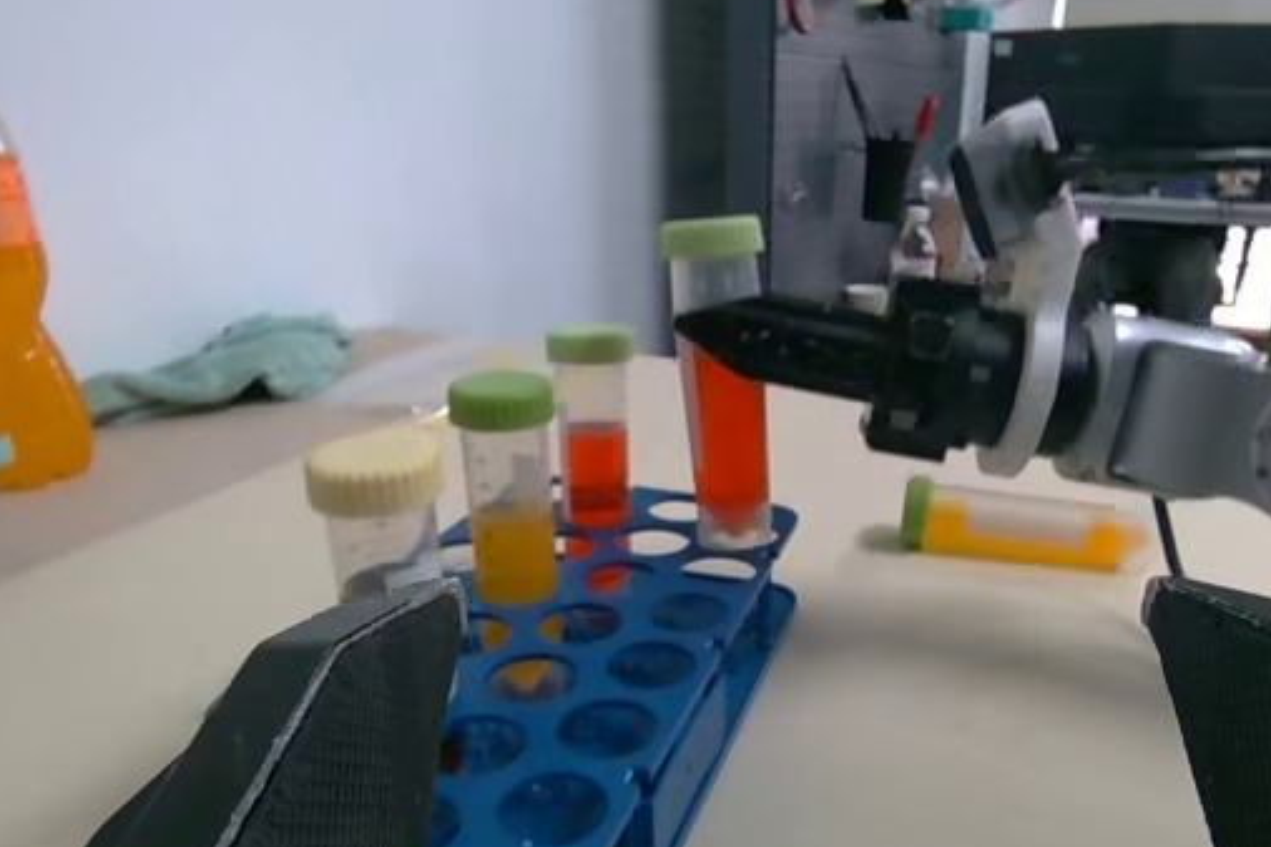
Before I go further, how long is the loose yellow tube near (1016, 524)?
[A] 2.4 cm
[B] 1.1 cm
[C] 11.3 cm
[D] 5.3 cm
C
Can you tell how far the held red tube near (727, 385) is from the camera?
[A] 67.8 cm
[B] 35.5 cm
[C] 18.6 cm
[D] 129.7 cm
B
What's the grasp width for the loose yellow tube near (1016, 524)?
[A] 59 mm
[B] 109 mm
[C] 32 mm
C
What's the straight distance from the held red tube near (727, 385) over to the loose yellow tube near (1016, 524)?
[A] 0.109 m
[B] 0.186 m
B
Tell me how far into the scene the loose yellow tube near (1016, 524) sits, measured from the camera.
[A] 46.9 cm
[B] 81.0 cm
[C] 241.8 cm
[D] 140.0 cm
A
